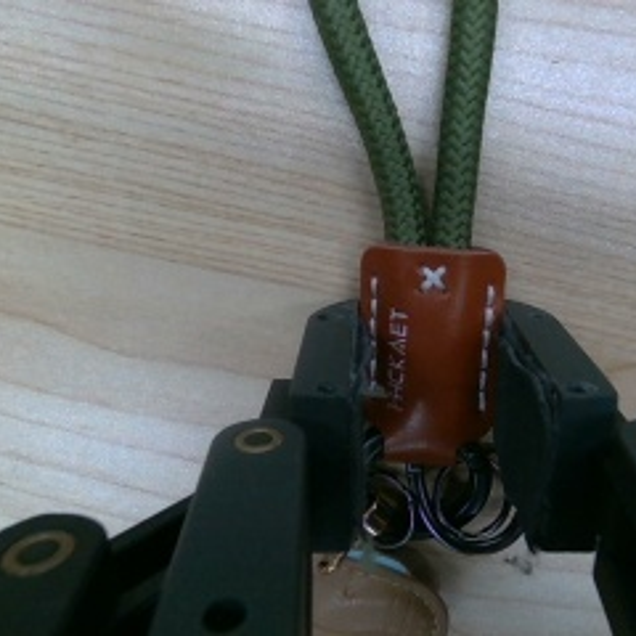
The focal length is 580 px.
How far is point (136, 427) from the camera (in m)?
0.114
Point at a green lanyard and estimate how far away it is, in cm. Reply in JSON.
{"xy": [414, 229], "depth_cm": 8.4}
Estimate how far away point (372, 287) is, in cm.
8.4
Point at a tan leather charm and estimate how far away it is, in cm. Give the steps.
Pixel: (430, 306)
Opposite edges: (422, 462), (434, 250)
Size in the image = √((434 − 422)² + (462 − 250)²) = 212 px
Actual size ≈ 3.2 cm
Distance from the camera = focal length × actual size / size in the image = 580 × 3.2 / 212 = 8.8 cm
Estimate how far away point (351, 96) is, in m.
0.089
